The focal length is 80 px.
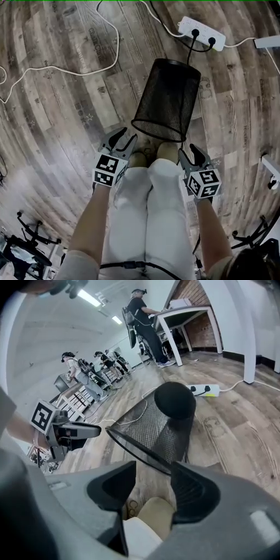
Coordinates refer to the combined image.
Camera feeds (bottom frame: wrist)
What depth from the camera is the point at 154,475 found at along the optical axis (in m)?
0.269

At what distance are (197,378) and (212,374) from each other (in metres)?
0.142

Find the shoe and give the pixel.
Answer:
(152, 516)

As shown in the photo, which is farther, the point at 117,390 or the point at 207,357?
the point at 117,390

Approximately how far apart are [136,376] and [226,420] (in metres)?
2.245

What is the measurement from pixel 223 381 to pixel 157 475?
69.4 cm

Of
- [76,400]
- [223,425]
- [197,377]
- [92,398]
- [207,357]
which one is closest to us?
[223,425]

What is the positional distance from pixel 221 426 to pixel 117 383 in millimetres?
3375

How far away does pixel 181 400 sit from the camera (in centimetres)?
27.6

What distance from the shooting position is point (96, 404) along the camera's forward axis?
215.6 centimetres

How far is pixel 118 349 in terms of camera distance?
477.4cm

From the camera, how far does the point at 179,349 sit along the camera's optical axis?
2030 mm

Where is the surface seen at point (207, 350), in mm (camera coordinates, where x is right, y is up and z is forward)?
(1248, 1368, 974)

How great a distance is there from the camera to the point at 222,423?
234 mm

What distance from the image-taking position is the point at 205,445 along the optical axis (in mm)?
232

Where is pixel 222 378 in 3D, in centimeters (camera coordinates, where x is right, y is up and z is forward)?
(58.1, 30.6, 37.9)

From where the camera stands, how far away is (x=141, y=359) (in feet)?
16.988

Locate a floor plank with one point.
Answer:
(132, 506)

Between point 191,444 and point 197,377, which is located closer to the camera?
point 191,444
